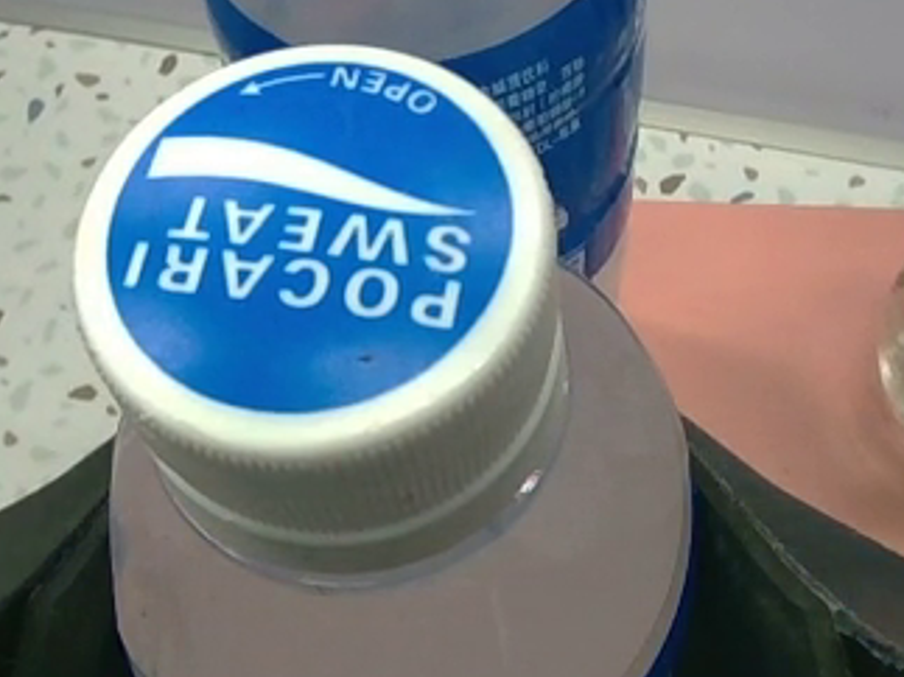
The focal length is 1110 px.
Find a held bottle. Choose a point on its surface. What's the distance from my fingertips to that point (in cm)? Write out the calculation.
Where the fingertips would meet: pixel (420, 420), depth ≈ 14.9 cm
Held bottle: pixel (404, 577), depth ≈ 9.0 cm
Ahead = object depth - fingertip depth = 9.0 - 14.9 = -5.9 cm
Right of the fingertips ≈ -0.1 cm
Down from the fingertips ≈ 0.6 cm
Straight-line distance = √(ahead² + right² + down²) = √((-5.9)² + (-0.1)² + 0.6²) = 5.9 cm
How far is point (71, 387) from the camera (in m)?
0.700
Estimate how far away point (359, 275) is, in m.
0.074
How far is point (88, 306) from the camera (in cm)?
7.4
